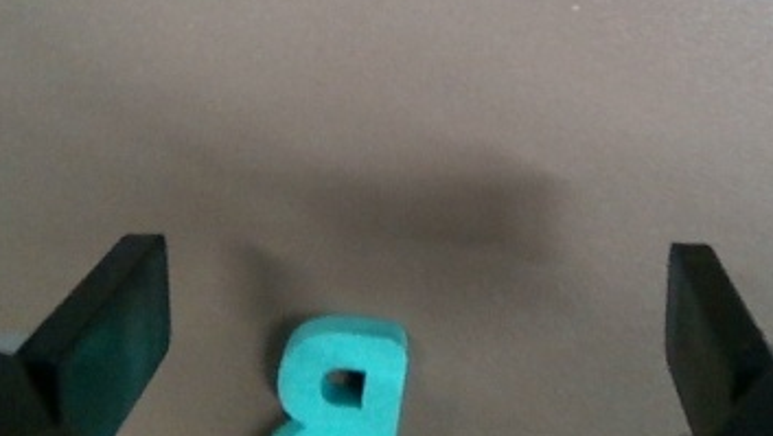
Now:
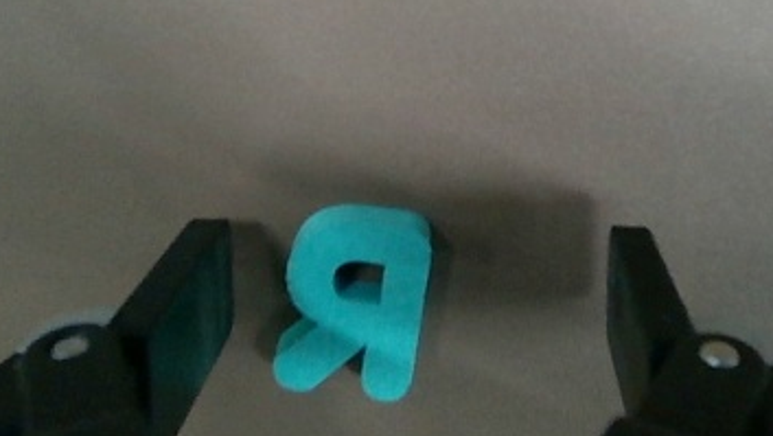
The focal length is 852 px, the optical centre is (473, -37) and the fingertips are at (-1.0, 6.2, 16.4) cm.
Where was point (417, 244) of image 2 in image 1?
[394, 352]
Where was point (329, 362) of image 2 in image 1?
out of view
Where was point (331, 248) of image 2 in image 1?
[320, 355]
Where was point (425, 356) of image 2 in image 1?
out of view
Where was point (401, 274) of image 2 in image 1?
[380, 380]
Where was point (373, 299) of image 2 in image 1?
[355, 403]
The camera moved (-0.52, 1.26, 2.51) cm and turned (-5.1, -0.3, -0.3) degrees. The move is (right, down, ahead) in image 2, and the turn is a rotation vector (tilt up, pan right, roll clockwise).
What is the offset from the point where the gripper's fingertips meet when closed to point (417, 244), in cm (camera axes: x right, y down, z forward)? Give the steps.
In image 1: (394, 352)
Lens distortion: small, but there's too little parallax to triangulate reliably
Estimated depth ≈ 15.0 cm
Right of the camera = (x − centre x) × depth / focal length = (417 − 473) × 15.0 / 852 = -1.0 cm
Down from the camera = (y − centre y) × depth / focal length = (244 − (-37)) × 15.0 / 852 = 4.9 cm
Offset = (right, down, depth) − fingertips = (-1.0, 4.9, 15.0) − (-1.0, 6.2, 16.4) = (0.0, -1.3, -1.4) cm
Between the fingers? maybe
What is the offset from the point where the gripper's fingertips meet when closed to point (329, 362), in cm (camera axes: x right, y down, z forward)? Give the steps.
In image 1: out of view, so can't triangulate
Estimated depth ≈ 15.2 cm
Right of the camera = (x − centre x) × depth / focal length = (329 − 473) × 15.2 / 852 = -2.6 cm
Down from the camera = (y − centre y) × depth / focal length = (362 − (-37)) × 15.2 / 852 = 7.1 cm
Offset = (right, down, depth) − fingertips = (-2.6, 7.1, 15.2) − (-1.0, 6.2, 16.4) = (-1.6, 0.9, -1.2) cm
Between the fingers? yes
